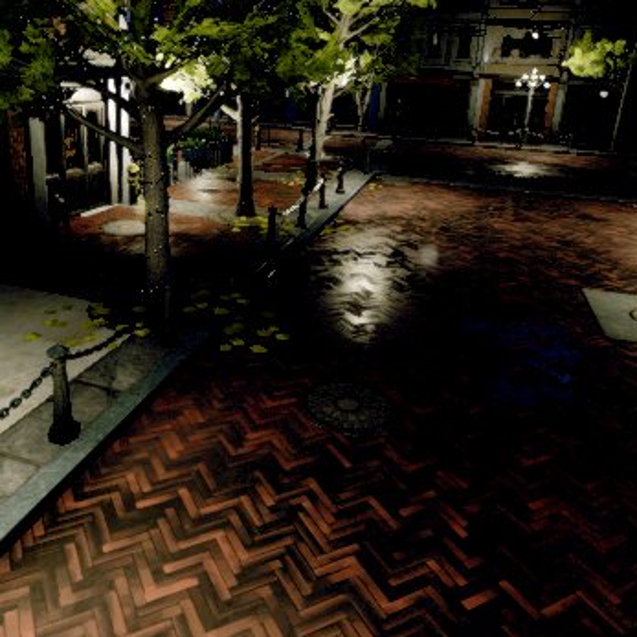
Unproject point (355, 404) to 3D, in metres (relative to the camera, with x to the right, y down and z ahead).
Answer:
(0.35, 0.86, 6.52)

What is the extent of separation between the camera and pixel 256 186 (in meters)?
16.2

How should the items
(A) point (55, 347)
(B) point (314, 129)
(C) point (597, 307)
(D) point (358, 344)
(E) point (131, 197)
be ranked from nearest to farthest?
(A) point (55, 347) < (D) point (358, 344) < (C) point (597, 307) < (E) point (131, 197) < (B) point (314, 129)

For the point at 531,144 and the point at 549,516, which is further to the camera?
the point at 531,144

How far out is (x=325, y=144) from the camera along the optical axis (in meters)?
26.8

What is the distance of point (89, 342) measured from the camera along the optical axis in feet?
22.9

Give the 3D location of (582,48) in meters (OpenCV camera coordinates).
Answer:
(12.51, -12.99, 27.63)

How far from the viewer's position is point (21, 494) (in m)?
4.62

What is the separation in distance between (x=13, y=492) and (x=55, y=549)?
62cm

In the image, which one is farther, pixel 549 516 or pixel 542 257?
pixel 542 257

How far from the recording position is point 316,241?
12.0m

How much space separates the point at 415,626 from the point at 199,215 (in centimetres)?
1011

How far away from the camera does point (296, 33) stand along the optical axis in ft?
18.7

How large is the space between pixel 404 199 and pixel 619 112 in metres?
17.8

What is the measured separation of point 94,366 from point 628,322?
757 cm

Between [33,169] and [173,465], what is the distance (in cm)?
736

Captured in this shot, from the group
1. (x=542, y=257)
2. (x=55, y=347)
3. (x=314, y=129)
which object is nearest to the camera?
(x=55, y=347)

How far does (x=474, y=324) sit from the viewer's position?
8770mm

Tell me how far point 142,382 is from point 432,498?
306cm

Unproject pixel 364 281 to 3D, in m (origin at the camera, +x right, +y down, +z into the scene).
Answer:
(0.73, -0.69, 10.04)

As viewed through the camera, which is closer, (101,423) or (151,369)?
(101,423)

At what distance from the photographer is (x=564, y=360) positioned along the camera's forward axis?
26.0ft

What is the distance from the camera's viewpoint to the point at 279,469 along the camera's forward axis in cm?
547
